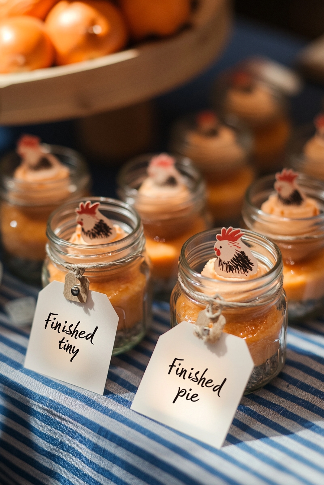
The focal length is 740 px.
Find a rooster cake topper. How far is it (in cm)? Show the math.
Position in the image: (233, 255)
Opposite edges: (222, 228), (243, 278)
Apparent size = sqrt((243 - 222)^2 + (278 - 228)^2) = 54 px
True size ≈ 3.2 cm
Depth = focal length * true size / apparent size = 740 * 3.2 / 54 = 43.9 cm
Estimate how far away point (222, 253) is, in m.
0.439
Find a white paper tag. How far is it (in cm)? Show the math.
Position in the image: (195, 383)
Opposite edges: (157, 420), (242, 339)
Apparent size = sqrt((242 - 157)^2 + (420 - 339)^2) = 117 px
True size ≈ 6.9 cm
Depth = focal length * true size / apparent size = 740 * 6.9 / 117 = 43.6 cm
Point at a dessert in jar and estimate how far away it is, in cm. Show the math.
Position in the image: (235, 294)
Opposite edges: (200, 232), (279, 371)
Apparent size = sqrt((279 - 200)^2 + (371 - 232)^2) = 160 px
True size ≈ 9.5 cm
Depth = focal length * true size / apparent size = 740 * 9.5 / 160 = 43.9 cm
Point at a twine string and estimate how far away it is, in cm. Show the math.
Position in the image: (90, 266)
Opposite edges: (52, 262), (141, 255)
Apparent size = sqrt((141 - 52)^2 + (262 - 255)^2) = 89 px
True size ≈ 5.6 cm
Depth = focal length * true size / apparent size = 740 * 5.6 / 89 = 46.6 cm
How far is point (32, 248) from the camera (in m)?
0.560
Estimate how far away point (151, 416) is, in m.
0.441
